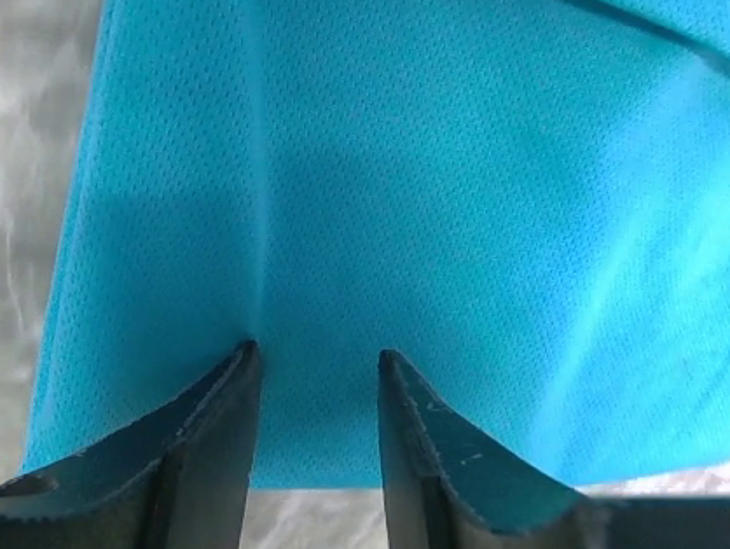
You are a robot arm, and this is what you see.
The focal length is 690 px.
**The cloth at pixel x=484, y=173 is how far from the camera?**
The cloth at pixel x=484, y=173 is at a depth of 14.8 cm.

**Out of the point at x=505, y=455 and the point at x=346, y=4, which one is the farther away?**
Between the point at x=505, y=455 and the point at x=346, y=4, the greater distance from the camera belongs to the point at x=346, y=4.

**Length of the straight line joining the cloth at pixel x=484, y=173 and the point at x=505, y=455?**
The cloth at pixel x=484, y=173 and the point at x=505, y=455 sit about 7.4 cm from each other.

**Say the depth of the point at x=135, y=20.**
In camera coordinates, the point at x=135, y=20 has a depth of 10.6 cm.

